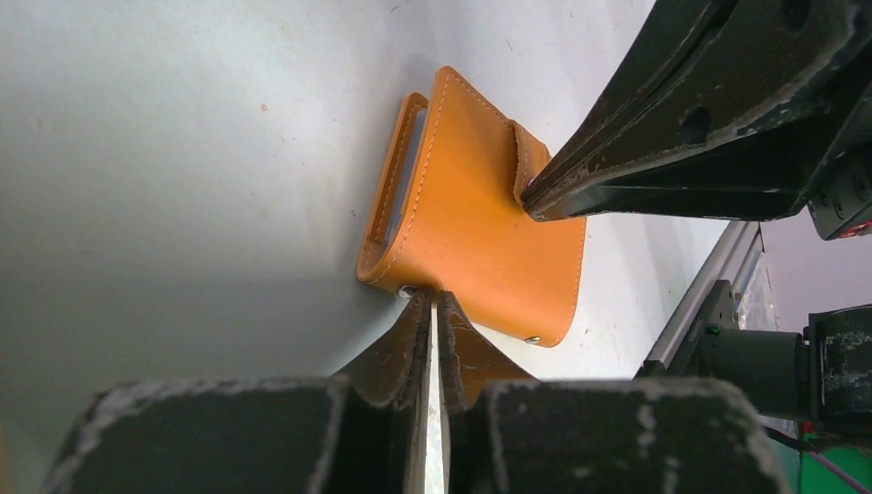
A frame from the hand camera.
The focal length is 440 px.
Operator: For the orange folding wallet seen at (456, 241), what's the left/right correction for the gripper? (in m) Count right as positive.
Robot: 0.008
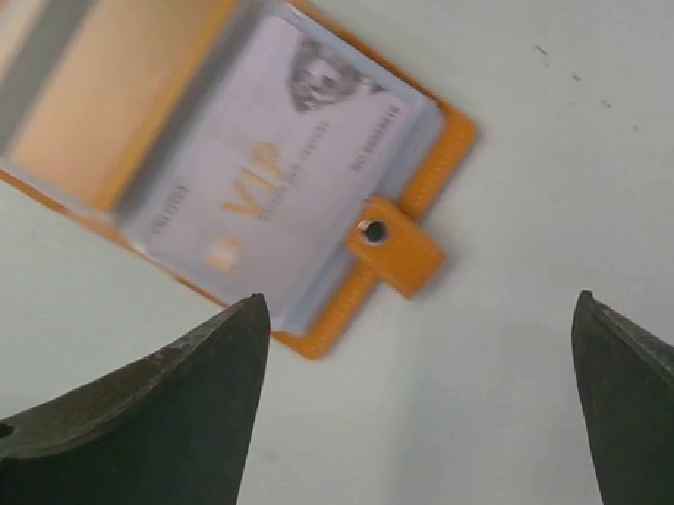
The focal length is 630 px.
Operator: For the pale credit card seen at (243, 217), what's the left/right correction for the gripper? (in m) Positive means right.
Robot: -0.058
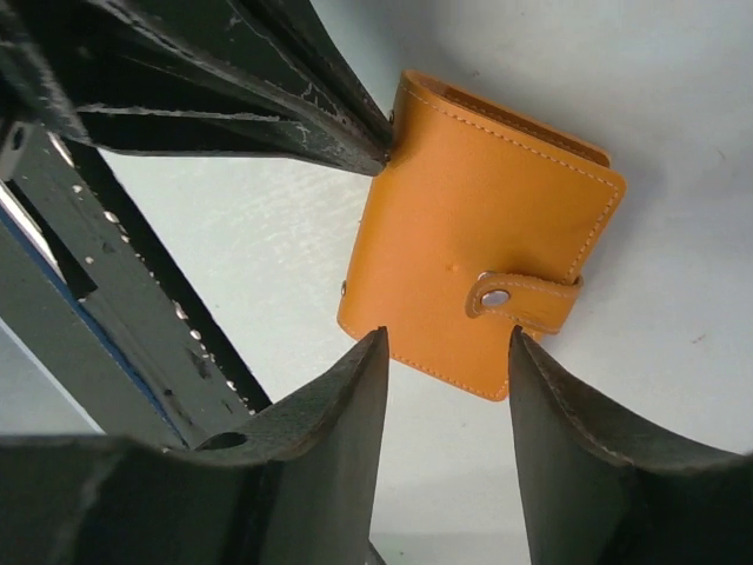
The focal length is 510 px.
Operator: For the orange folding wallet seen at (494, 194), what's the left/right correction for the gripper? (in m) Positive means right.
Robot: 0.015
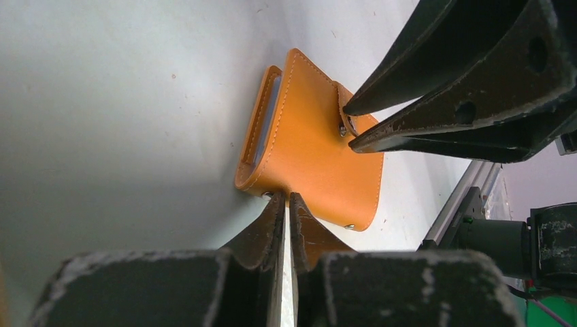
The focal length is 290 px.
Operator: For the orange folding wallet seen at (299, 159), what's the left/right correction for the gripper? (in m) Use signs: + is right.
Robot: 0.006
